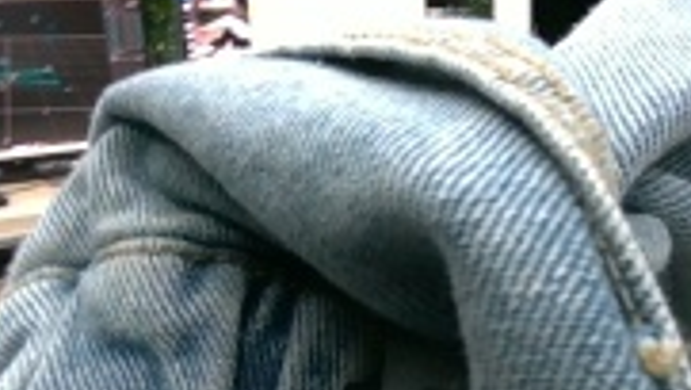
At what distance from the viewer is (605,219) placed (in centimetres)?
7.3

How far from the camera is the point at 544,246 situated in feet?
0.233

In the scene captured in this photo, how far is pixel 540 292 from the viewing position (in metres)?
0.070

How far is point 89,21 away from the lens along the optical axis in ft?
4.986

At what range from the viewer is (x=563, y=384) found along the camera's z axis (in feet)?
0.222
